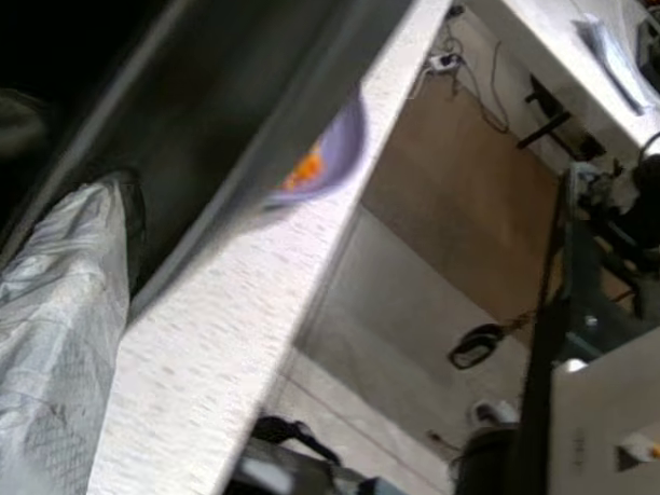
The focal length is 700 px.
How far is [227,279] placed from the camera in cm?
36.2

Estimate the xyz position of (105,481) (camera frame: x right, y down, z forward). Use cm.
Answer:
(-8.5, 8.9, 27.3)

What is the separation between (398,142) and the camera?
184.1cm

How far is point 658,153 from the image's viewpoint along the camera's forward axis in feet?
2.299

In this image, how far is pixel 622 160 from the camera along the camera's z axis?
825 millimetres

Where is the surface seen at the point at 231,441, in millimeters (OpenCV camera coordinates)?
(-44, 86, 317)

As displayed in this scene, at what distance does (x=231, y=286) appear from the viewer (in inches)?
14.30

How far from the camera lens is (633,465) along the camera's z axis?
433 mm

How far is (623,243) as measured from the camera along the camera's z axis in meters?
0.696

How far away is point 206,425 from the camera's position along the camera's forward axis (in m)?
0.314

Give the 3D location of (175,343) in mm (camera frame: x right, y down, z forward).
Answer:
(-70, 44, 326)

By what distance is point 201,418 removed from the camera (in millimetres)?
314
